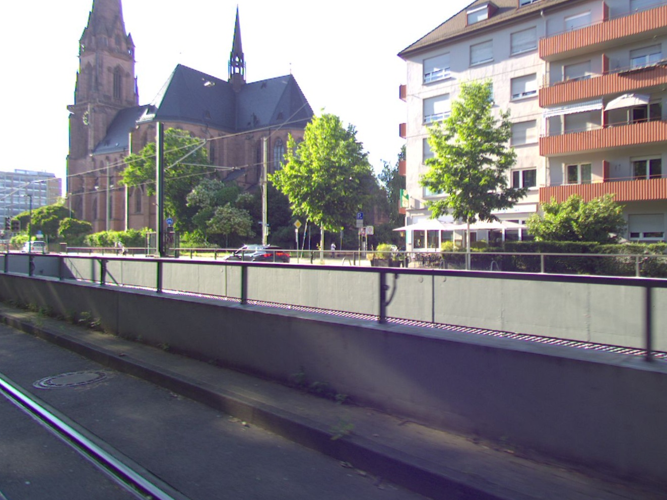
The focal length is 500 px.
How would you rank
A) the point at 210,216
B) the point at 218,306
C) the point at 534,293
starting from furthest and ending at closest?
the point at 210,216 → the point at 218,306 → the point at 534,293

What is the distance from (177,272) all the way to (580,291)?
58.2 feet

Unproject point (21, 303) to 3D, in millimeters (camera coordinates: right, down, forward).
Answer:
(-6398, 1069, 11074)

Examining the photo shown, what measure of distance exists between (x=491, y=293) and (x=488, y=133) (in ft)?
41.7

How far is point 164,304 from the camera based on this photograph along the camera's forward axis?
24224 mm

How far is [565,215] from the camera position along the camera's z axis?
23511 millimetres

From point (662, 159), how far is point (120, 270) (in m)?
29.0

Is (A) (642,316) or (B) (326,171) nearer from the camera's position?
(A) (642,316)

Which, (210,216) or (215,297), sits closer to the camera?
(215,297)

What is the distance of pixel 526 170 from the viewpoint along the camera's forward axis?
3420cm

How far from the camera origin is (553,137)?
27.9 meters

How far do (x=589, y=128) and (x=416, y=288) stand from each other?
2050 centimetres

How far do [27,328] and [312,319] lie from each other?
8.81 m

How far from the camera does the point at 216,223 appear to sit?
61669mm

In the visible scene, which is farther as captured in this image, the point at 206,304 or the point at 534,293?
the point at 206,304

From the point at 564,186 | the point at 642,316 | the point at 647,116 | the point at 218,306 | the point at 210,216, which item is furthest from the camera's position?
the point at 210,216

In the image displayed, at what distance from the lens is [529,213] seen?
30206mm

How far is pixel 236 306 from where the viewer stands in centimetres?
1978

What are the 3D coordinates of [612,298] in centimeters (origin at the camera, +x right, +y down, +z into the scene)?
(568, 97, 981)

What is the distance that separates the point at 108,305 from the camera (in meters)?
7.68

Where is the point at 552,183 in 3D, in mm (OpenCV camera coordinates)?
(13195, -3876, 29141)

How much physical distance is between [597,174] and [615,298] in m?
20.4

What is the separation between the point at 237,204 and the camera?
63.7 metres
